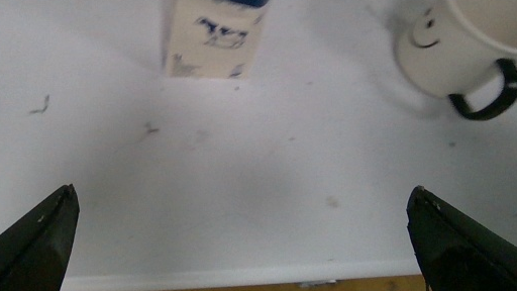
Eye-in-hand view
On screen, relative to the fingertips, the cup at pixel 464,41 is higher.
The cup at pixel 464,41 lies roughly 12.1 in from the fingertips.
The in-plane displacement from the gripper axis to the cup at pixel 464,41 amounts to 8.1 in to the right and 1.9 in down.
